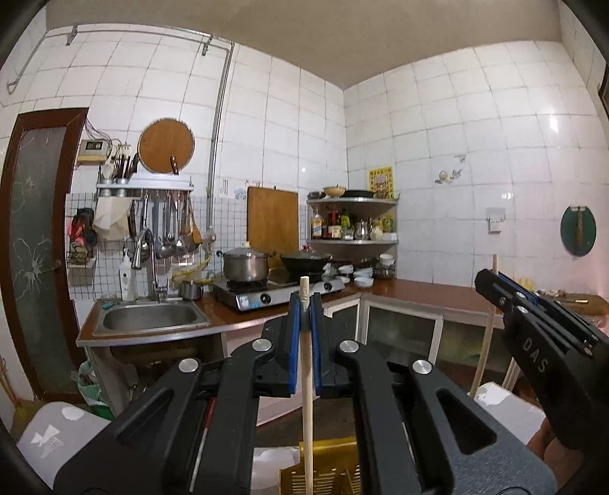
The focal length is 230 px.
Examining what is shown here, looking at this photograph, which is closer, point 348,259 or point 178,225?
point 178,225

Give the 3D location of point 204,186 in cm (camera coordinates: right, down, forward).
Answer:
(-62.5, -35.0, 135.9)

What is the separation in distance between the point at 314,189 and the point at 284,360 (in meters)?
1.96

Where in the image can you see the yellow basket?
(331, 470)

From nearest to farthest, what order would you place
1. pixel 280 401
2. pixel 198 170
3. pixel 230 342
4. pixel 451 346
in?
pixel 230 342 → pixel 451 346 → pixel 280 401 → pixel 198 170

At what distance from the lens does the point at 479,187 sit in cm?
130.9

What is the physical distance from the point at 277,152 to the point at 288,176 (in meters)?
0.21

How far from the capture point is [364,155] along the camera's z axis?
208.6cm

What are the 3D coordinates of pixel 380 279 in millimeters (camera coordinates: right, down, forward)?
(614, 297, 1825)

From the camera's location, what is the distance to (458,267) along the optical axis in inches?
57.21

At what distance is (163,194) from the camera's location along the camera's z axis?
114.6 centimetres

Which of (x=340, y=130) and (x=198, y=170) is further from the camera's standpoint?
(x=340, y=130)

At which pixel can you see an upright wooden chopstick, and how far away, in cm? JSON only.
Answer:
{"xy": [306, 380], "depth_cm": 10.7}

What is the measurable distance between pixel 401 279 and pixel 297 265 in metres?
0.95

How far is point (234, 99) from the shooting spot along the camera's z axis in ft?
4.72

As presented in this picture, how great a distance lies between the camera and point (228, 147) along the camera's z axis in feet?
4.74

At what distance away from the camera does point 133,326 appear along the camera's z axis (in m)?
0.72

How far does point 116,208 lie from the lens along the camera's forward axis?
2.943ft

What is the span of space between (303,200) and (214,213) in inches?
29.40
